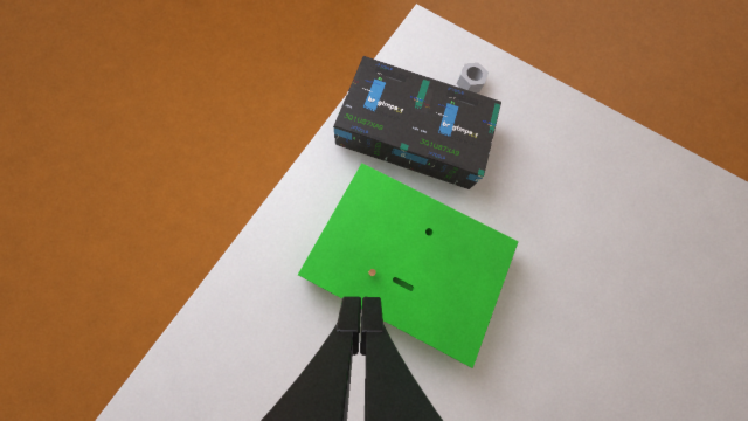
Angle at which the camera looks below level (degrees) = 74°
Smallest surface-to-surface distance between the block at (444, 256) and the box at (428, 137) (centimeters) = 2.5 centimeters
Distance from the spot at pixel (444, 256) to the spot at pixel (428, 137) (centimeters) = 12.6 centimeters
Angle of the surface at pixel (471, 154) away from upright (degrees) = 90°
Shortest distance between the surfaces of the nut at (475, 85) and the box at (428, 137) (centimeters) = 3.0 centimeters
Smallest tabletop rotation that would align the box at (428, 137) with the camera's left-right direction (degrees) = 18°
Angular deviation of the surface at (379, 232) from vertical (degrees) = 90°
